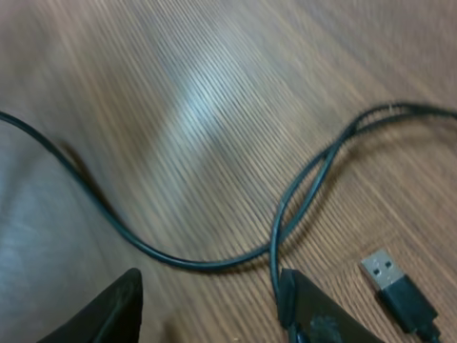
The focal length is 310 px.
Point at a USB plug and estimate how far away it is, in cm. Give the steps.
Position in the image: (406, 303)
Opposite edges: (388, 309), (417, 288)
Size in pixels = √((417 − 388)² + (309 − 288)²) = 36 px
Physical size ≈ 1.5 cm
Depth = focal length × physical size ÷ size in pixels = 310 × 1.5 ÷ 36 = 12.9 cm
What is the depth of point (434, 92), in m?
0.16
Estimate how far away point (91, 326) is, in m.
0.06
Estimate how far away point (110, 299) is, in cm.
7.1
